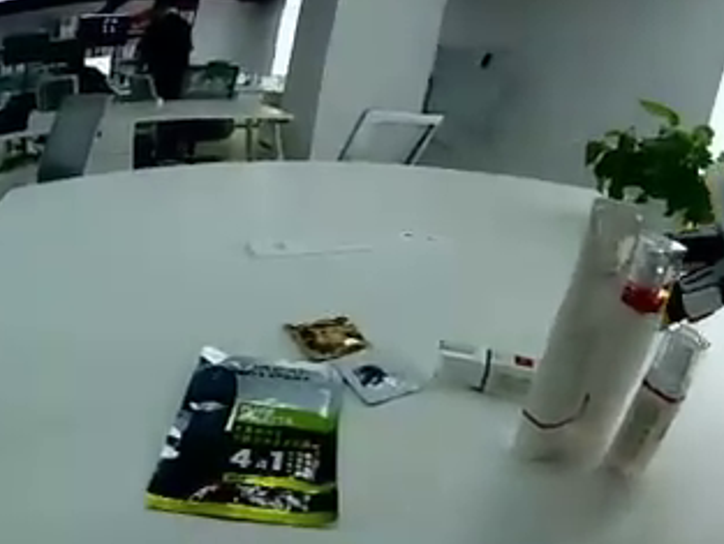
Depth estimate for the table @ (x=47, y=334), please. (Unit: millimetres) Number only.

395

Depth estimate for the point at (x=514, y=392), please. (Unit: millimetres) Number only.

381

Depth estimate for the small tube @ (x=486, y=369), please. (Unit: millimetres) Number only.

378

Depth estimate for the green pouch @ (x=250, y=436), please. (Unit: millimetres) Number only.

306

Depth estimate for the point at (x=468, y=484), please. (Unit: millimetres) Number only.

287

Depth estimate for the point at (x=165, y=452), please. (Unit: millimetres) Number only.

284

